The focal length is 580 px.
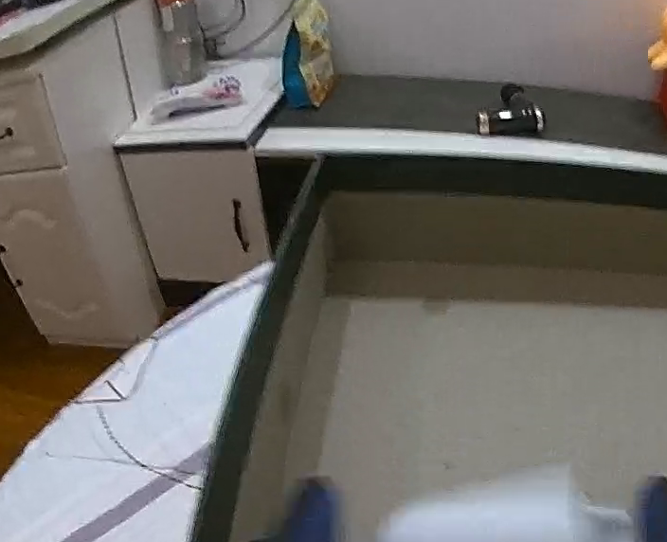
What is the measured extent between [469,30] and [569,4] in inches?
8.88

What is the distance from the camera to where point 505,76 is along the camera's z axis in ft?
4.019

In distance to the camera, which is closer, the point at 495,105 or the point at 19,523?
the point at 19,523

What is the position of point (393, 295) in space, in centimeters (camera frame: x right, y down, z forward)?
(2.6, 1.0, 24.9)

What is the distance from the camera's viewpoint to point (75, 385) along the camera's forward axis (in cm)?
121.4

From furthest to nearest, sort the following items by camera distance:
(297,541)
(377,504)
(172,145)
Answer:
1. (172,145)
2. (377,504)
3. (297,541)

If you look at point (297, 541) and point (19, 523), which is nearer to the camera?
point (297, 541)

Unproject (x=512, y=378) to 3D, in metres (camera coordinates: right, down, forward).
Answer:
(0.066, 0.040, 0.208)

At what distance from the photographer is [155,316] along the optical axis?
52.45 inches

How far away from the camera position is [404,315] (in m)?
0.239

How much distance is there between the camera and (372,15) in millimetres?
1215

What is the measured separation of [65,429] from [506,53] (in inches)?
47.73

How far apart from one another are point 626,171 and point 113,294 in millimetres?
1116

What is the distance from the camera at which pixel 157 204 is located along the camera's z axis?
117.6 cm

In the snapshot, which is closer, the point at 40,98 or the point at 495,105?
the point at 40,98

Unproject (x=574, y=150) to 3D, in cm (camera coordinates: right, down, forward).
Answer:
(41.9, -22.5, 96.5)

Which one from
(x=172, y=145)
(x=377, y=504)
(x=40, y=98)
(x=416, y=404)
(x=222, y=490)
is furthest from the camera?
(x=172, y=145)

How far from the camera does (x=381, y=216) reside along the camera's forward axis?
24.8 cm

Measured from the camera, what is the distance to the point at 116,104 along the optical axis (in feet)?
3.591

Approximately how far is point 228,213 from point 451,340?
0.980 metres

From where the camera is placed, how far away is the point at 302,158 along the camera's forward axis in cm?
105.1

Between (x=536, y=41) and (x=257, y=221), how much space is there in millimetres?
705

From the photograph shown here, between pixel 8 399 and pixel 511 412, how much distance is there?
1.333 meters
